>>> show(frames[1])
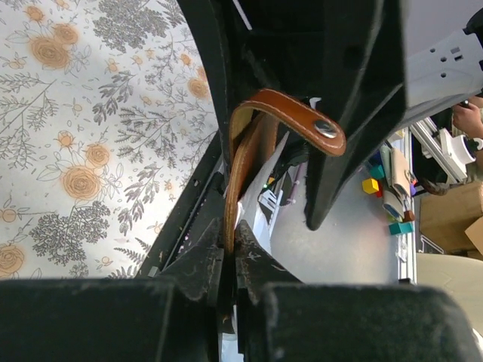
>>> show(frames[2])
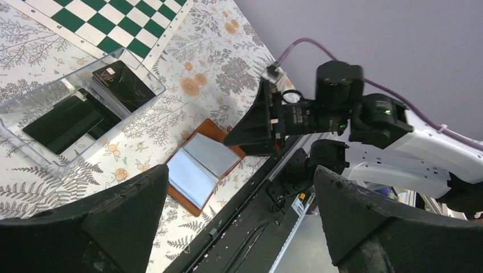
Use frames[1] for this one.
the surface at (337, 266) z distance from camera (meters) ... 0.610
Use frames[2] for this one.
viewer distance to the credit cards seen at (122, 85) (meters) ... 0.388
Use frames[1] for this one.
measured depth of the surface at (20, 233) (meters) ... 0.306
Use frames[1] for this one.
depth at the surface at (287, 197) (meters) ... 0.583
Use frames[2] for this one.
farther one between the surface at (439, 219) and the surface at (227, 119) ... surface at (227, 119)
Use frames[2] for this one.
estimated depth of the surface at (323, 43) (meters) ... 0.719
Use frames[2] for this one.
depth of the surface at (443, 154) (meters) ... 0.397
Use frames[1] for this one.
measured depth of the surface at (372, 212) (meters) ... 0.770
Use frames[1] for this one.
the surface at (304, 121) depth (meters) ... 0.117
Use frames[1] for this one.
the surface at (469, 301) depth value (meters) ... 1.303
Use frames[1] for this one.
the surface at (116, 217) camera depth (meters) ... 0.373
